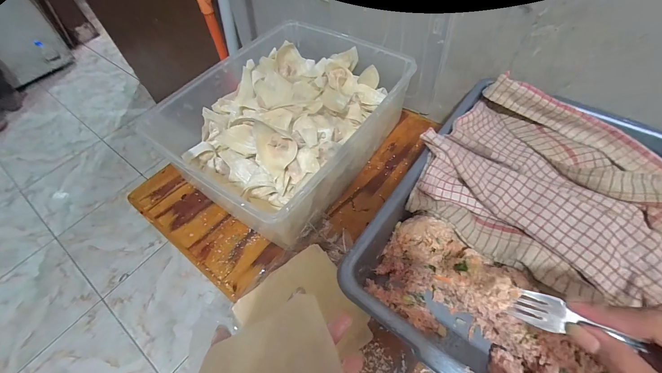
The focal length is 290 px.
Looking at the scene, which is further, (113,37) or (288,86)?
(113,37)

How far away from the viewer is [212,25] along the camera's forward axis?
68.0cm

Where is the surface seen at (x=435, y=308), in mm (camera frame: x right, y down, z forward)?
(132, 153, 367)

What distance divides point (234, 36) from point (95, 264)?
3.386ft

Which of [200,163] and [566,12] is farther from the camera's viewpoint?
[200,163]

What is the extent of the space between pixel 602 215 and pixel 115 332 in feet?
4.228

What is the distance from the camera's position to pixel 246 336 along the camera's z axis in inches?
10.32

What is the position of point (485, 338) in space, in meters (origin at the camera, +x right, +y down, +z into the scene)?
(0.182, 0.180, 0.345)

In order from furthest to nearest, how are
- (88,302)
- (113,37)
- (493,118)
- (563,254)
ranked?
(113,37) → (88,302) → (493,118) → (563,254)

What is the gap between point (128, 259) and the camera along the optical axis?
114.1cm

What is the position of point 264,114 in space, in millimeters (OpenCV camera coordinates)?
(-105, -113, 459)

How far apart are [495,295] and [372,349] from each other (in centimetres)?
20.2

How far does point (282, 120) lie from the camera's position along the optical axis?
1.440 ft

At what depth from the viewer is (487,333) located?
344 millimetres

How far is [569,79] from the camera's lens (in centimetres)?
38.3

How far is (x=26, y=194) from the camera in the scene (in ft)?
4.499

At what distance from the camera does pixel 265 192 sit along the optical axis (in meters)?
0.438

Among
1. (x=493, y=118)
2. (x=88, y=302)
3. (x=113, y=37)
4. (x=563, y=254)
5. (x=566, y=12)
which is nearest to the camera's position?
(x=563, y=254)

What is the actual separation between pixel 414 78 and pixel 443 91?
0.054 m

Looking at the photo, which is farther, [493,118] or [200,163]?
[200,163]

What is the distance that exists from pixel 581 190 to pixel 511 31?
0.225 m

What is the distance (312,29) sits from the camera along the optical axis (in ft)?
1.813

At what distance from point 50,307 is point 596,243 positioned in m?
1.508
